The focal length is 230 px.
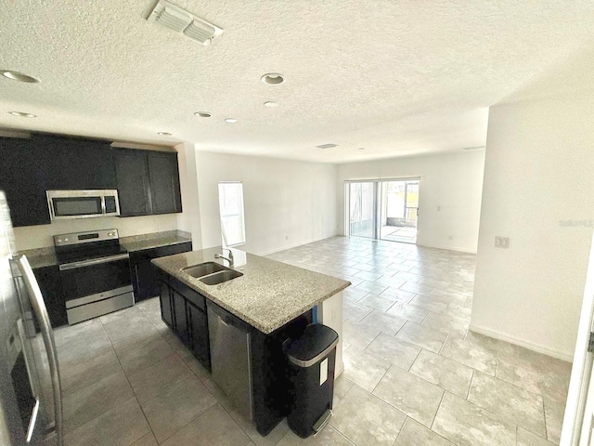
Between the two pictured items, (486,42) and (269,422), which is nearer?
(486,42)

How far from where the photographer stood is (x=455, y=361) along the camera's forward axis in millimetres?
2223

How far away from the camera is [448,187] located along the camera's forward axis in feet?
19.6

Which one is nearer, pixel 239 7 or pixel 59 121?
pixel 239 7

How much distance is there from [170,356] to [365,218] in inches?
270

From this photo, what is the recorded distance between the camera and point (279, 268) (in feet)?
7.63

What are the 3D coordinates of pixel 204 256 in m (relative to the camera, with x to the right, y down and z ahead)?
(-1.10, 0.40, 2.76)

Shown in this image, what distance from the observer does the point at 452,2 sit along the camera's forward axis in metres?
1.01

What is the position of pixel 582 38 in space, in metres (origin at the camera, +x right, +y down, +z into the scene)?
(1.59, -1.02, 1.28)

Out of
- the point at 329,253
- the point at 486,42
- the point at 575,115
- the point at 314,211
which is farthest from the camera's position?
the point at 314,211

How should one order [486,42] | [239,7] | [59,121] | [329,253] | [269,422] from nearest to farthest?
[239,7] < [486,42] < [269,422] < [59,121] < [329,253]

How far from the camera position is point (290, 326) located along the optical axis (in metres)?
1.67

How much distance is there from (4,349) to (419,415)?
2.38 meters

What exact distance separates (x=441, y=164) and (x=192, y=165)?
5.92m

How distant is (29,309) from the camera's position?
4.44 feet

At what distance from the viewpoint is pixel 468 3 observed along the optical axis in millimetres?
1013

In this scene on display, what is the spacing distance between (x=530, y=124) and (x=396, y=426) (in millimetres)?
2865

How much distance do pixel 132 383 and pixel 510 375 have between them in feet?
11.1

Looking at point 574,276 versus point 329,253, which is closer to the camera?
point 574,276

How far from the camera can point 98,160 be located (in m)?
3.21

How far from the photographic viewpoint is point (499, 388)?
1.91 m

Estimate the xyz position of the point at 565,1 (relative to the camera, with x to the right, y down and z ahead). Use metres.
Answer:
(1.18, -0.97, 1.02)

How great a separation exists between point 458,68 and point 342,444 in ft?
8.68
